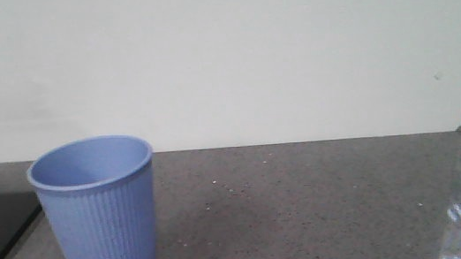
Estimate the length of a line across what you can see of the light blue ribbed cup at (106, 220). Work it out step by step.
Physical span: about 6.8 cm
Endpoints: (59, 243), (153, 199)
Span in the image = sqrt((153 - 59)^2 + (243 - 199)^2) = 104 px
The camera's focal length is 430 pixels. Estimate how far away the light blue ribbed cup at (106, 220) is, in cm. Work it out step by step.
Distance = focal length * physical span / span in the image = 430 * 6.8 / 104 = 28.1 cm
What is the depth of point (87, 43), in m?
0.513
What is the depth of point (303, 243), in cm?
35.5
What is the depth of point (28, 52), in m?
0.525
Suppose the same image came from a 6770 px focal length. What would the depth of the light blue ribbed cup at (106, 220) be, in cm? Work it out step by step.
Distance = focal length * physical span / span in the image = 6770 * 6.8 / 104 = 442.7 cm
